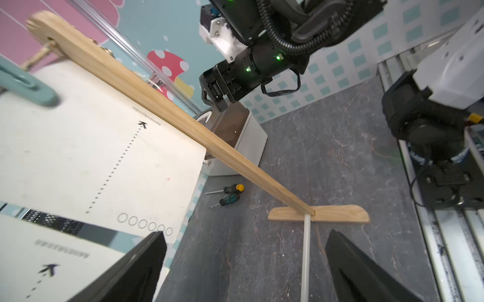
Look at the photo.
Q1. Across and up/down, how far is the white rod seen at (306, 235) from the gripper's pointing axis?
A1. Right 12.8 cm, down 22.1 cm.

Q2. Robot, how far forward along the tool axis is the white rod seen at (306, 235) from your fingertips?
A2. 17.0 cm.

